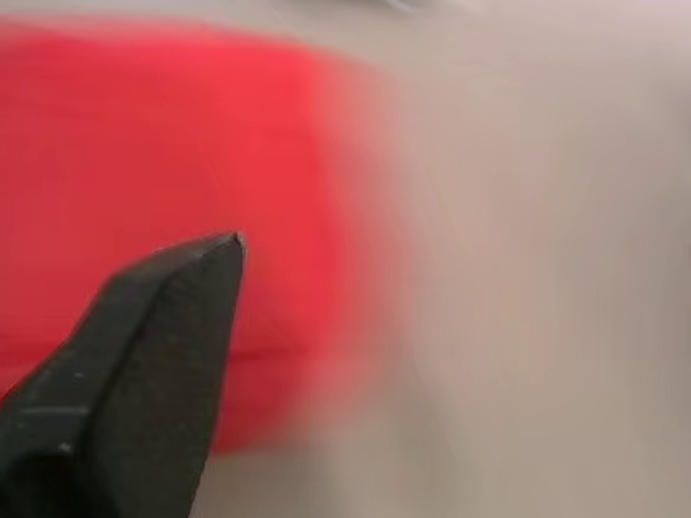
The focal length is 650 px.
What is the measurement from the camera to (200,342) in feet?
0.276

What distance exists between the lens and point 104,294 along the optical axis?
7.8 centimetres

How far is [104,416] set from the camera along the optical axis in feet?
0.204

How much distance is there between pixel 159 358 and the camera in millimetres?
72

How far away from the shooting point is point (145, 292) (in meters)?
0.075

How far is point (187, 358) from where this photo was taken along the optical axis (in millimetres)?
80

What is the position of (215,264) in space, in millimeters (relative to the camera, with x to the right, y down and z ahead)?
(-18, 1, 91)

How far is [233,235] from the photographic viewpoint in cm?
10.5

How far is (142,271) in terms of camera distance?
82 millimetres

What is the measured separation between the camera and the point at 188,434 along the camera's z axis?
0.080 meters

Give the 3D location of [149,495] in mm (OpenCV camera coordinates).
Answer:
(-20, 24, 70)
